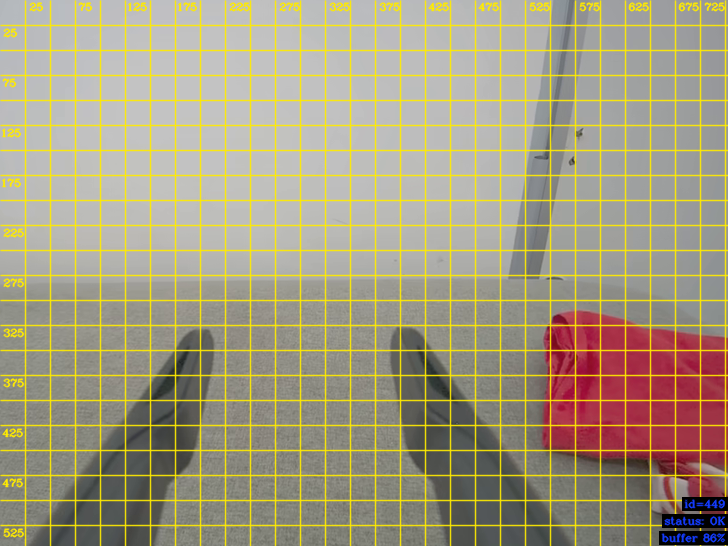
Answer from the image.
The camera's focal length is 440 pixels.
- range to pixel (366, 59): 56.0 cm
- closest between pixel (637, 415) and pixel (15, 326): pixel (637, 415)
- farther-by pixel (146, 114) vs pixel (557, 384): 25.4 cm
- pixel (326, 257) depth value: 67.7 cm
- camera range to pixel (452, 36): 55.9 cm
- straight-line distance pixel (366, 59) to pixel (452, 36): 10.7 cm
